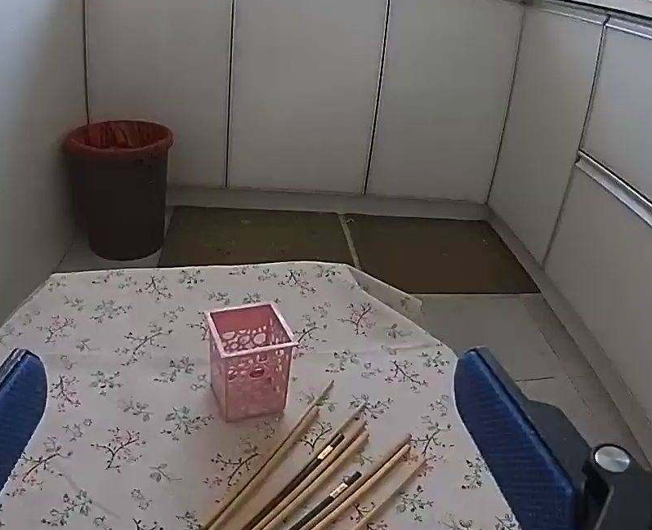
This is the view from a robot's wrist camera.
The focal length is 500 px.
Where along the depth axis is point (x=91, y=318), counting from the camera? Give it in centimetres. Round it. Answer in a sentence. From where the picture was taken, point (x=91, y=318) is about 62cm away.
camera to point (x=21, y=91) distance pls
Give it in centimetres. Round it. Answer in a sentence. Point (x=21, y=91) lies at roughly 83cm from the camera.
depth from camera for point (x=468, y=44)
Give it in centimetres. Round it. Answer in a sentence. Seen from the camera, point (x=468, y=44) lies at a depth of 127cm.
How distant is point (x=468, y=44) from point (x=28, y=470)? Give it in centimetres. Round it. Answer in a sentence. Going straight from point (x=28, y=470) to point (x=468, y=44) covers 137cm.
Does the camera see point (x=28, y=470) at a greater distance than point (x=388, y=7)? no
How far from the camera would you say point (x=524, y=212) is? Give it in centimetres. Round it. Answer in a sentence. Point (x=524, y=212) appears at a camera distance of 132cm.
